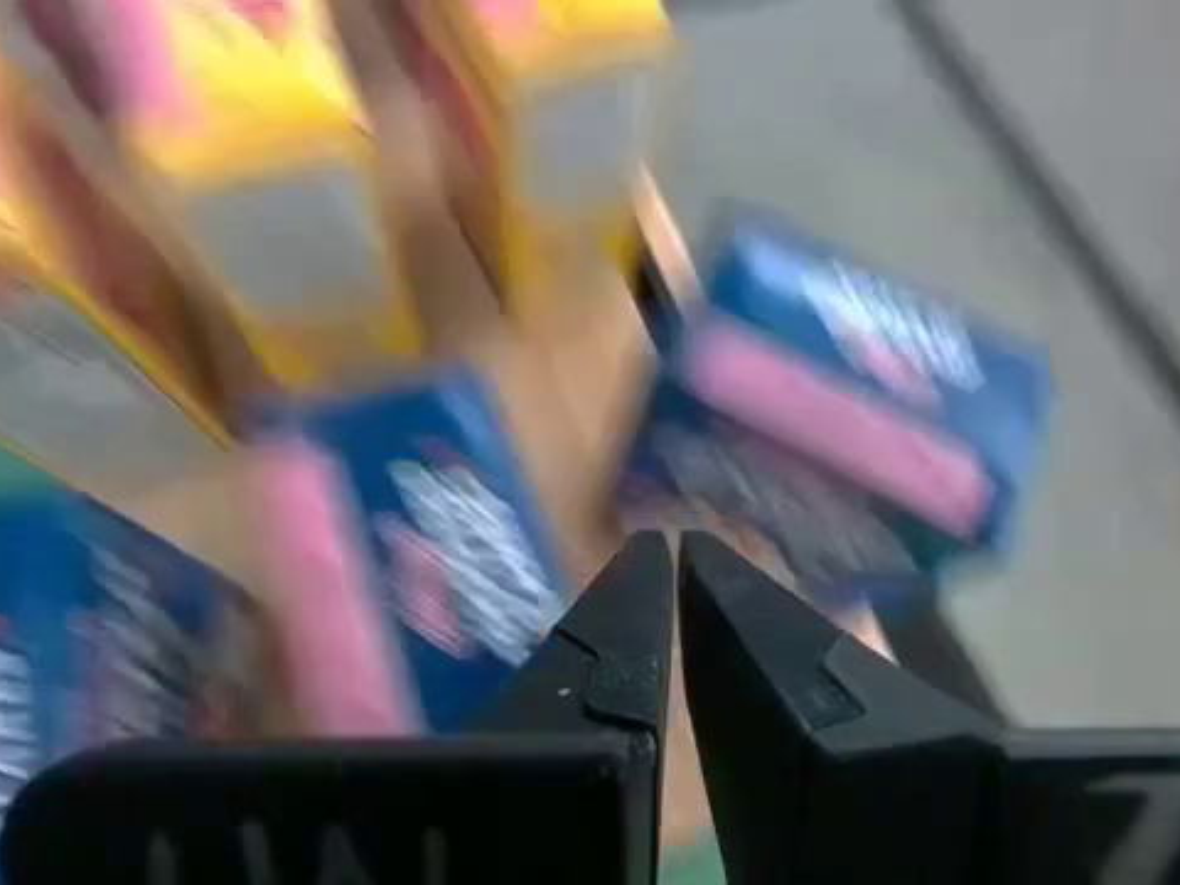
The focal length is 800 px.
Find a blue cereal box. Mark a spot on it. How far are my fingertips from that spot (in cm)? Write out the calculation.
Where the fingertips would meet: at (691, 574), depth ≈ 10.9 cm
Blue cereal box: at (844, 426), depth ≈ 13.6 cm
Ahead = object depth − fingertip depth = 13.6 − 10.9 = 2.7 cm
Right of the fingertips ≈ 2.9 cm
Down from the fingertips ≈ -2.0 cm
Straight-line distance = √(ahead² + right² + down²) = √(2.7² + 2.9² + (-2.0)²) = 4.4 cm
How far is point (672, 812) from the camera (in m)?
0.22
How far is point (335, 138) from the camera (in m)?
0.16
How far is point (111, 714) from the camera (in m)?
0.12
